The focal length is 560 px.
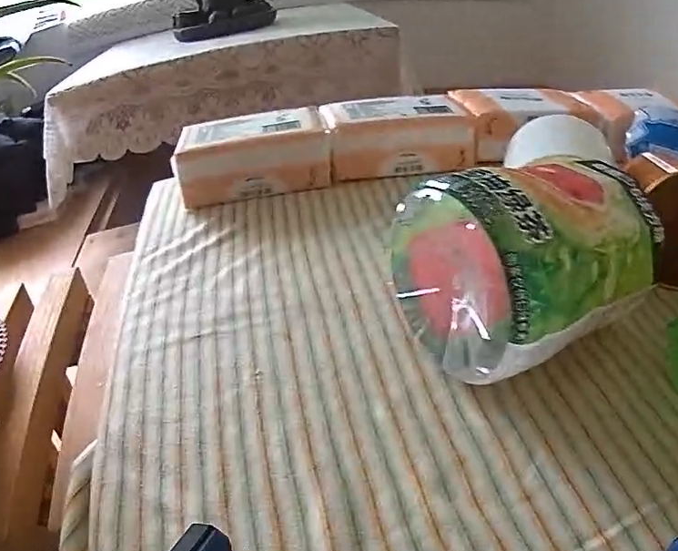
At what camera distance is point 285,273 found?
318 millimetres

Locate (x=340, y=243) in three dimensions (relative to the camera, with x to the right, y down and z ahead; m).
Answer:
(0.001, -0.019, 0.342)

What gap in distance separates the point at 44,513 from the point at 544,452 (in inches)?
9.79

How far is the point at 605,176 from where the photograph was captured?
221 mm

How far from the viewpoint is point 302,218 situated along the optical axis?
1.232 ft

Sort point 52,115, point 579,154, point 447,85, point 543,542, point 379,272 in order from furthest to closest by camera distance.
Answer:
point 447,85, point 52,115, point 379,272, point 579,154, point 543,542

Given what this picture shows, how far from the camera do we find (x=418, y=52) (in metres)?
1.74

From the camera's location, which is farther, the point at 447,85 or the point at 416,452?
the point at 447,85

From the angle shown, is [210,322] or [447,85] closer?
[210,322]

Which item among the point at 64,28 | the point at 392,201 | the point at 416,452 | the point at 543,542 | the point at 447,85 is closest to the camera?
the point at 543,542

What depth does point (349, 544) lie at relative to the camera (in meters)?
0.17

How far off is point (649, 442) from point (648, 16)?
1.45 m

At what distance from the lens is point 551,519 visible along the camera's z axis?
0.555 ft

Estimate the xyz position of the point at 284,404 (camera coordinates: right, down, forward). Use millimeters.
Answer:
(-24, 53, 231)

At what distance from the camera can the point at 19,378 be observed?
0.998 ft

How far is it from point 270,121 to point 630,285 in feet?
0.98

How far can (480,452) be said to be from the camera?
0.20 metres

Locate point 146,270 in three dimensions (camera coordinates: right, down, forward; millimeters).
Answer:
(-122, -7, 341)

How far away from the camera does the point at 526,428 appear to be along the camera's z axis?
0.675ft

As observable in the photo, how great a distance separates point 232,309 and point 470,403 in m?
0.14

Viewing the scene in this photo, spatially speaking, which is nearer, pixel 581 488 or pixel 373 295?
pixel 581 488

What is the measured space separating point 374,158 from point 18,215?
110.5cm

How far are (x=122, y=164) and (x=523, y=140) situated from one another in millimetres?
1328
